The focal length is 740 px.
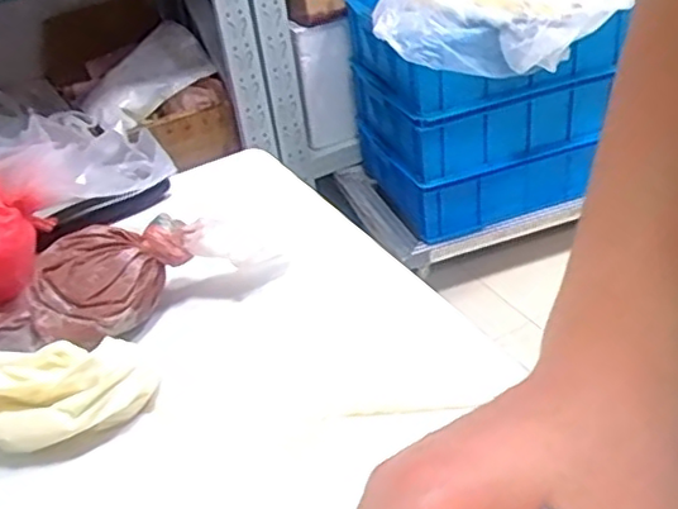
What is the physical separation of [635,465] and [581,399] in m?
0.023

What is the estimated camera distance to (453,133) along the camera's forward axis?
1599 mm

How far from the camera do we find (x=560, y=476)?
19.1cm

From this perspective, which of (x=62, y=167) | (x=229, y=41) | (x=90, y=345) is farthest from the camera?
(x=229, y=41)

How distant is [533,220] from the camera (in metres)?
1.795

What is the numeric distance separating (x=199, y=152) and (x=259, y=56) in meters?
0.275

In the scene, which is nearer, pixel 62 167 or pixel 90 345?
pixel 90 345

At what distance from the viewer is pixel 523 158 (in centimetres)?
170.4

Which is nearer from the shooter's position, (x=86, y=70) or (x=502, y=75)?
(x=502, y=75)

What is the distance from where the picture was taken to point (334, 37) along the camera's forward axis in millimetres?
1877

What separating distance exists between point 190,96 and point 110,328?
5.033 feet

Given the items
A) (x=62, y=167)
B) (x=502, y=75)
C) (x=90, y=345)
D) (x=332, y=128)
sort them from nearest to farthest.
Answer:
(x=90, y=345)
(x=62, y=167)
(x=502, y=75)
(x=332, y=128)

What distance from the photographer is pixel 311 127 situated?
192.9 centimetres

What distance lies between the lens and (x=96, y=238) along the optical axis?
405 mm

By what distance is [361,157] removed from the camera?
2.045m

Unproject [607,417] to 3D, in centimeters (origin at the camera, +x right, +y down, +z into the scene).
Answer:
(7.5, 4.5, 20.6)

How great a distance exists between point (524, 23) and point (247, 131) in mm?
731

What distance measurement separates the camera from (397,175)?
178.5cm

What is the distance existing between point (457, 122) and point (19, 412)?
1.360 m

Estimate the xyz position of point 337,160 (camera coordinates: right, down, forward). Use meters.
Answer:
(-0.005, -0.254, 2.007)

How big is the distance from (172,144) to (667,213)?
65.22 inches

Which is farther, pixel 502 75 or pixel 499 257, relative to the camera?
pixel 499 257

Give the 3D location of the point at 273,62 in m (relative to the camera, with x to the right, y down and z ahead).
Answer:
(-0.157, -0.464, 1.804)
